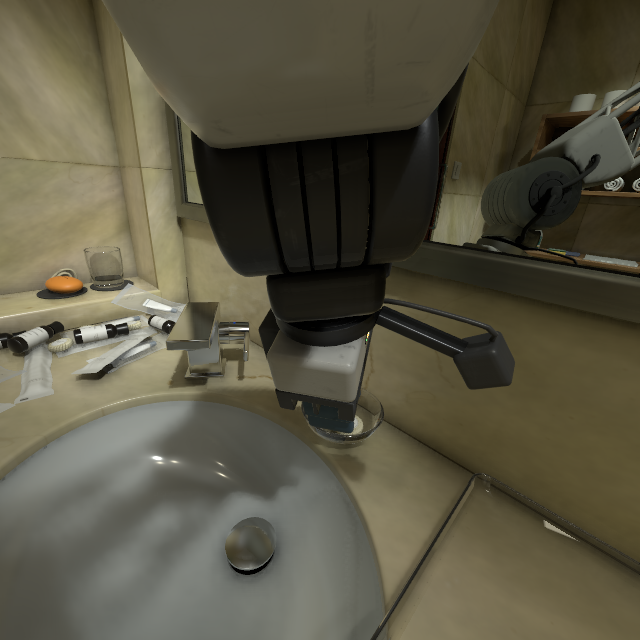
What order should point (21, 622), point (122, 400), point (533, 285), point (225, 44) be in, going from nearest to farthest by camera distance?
point (225, 44)
point (533, 285)
point (21, 622)
point (122, 400)

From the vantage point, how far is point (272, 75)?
0.235 feet

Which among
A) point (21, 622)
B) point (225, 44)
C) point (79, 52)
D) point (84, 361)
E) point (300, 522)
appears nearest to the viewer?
point (225, 44)

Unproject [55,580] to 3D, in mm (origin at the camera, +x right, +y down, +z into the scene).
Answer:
(-286, 282, 340)

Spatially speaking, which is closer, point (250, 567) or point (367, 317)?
point (367, 317)

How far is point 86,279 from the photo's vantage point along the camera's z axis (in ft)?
2.553

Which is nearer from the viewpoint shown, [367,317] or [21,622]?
[367,317]

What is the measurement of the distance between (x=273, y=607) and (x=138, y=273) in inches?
31.62

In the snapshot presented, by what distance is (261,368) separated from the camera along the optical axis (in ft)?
1.868

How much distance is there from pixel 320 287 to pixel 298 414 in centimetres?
33.7

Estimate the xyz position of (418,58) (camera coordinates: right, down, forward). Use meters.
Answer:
(0.022, -0.059, 0.071)

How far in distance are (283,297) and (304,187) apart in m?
0.062

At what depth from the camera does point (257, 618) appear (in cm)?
34.5

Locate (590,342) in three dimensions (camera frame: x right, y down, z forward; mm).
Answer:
(235, 20, 273)

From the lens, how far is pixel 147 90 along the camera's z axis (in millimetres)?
635

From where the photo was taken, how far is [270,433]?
47.8 cm

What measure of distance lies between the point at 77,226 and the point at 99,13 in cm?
42.8

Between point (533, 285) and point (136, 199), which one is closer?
point (533, 285)

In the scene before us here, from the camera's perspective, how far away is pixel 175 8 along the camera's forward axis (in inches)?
2.18

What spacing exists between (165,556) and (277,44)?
0.517m

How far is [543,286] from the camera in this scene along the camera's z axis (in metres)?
0.273

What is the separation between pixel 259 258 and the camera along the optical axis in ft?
0.450

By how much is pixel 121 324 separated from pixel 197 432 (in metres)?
0.293
